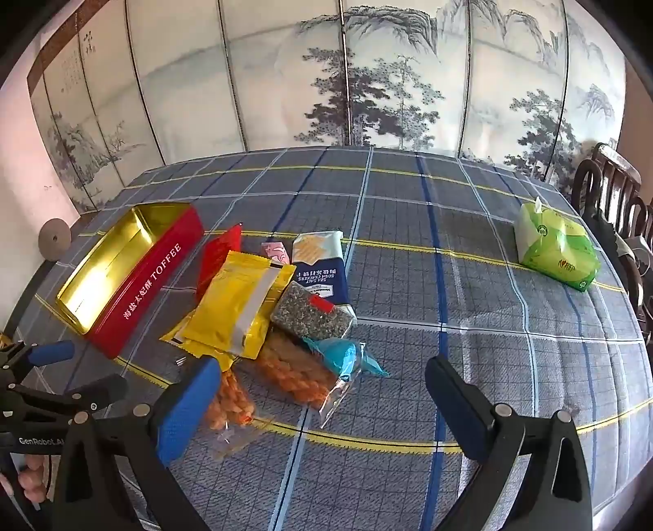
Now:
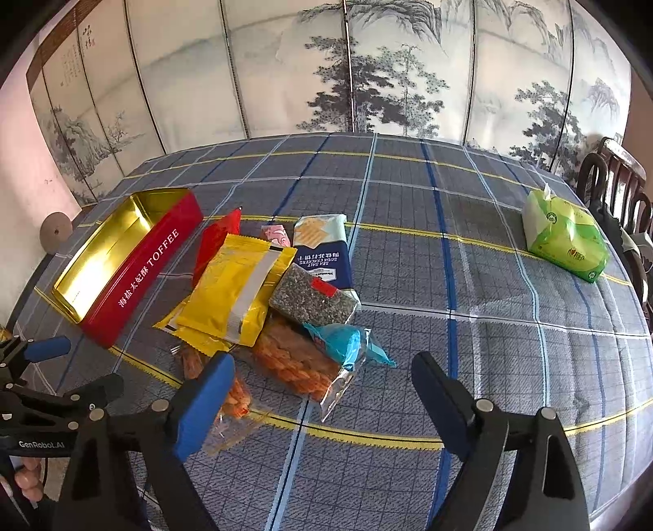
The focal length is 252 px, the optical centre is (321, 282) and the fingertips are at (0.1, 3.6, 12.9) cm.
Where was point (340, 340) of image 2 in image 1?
[337, 353]
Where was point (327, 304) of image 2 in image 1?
[324, 320]
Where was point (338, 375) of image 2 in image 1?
[335, 385]
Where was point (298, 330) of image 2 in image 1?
[298, 344]
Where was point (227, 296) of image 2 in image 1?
[230, 311]
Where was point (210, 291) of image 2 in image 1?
[214, 306]
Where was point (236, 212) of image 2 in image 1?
[237, 228]
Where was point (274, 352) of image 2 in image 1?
[275, 364]
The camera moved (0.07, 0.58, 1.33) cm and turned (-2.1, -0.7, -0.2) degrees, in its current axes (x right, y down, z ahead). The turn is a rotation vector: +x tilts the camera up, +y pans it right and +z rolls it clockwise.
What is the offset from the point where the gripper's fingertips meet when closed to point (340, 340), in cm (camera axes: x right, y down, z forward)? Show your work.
Match in image 1: (337, 353)
Lens distortion: small
Without the rotation = (337, 353) rotated by (2.1, 0.7, 0.2) degrees = (340, 343)
Disparity in y = 343 - 340 = 3 px, too small to triangulate
Estimated depth: about 14.5 cm
Right of the camera = (x - centre x) * depth / focal length = (340 - 321) * 14.5 / 252 = 1.1 cm
Down from the camera = (y - centre y) * depth / focal length = (340 - 282) * 14.5 / 252 = 3.3 cm
Offset = (right, down, depth) - fingertips = (1.1, 3.3, 14.5) - (0.1, 3.6, 12.9) = (1.0, -0.3, 1.6) cm
Between the fingers? no
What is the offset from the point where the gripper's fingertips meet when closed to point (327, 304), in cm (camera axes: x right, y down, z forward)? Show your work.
Match in image 1: (324, 320)
Lens distortion: small
Without the rotation = (324, 320) rotated by (2.1, 0.7, 0.2) degrees = (327, 311)
Disparity in y = 311 - 304 = 7 px, too small to triangulate
Estimated depth: about 17.7 cm
Right of the camera = (x - centre x) * depth / focal length = (327 - 321) * 17.7 / 252 = 0.4 cm
Down from the camera = (y - centre y) * depth / focal length = (304 - 282) * 17.7 / 252 = 1.5 cm
Offset = (right, down, depth) - fingertips = (0.4, 1.5, 17.7) - (0.1, 3.6, 12.9) = (0.3, -2.1, 4.8) cm
Between the fingers? no
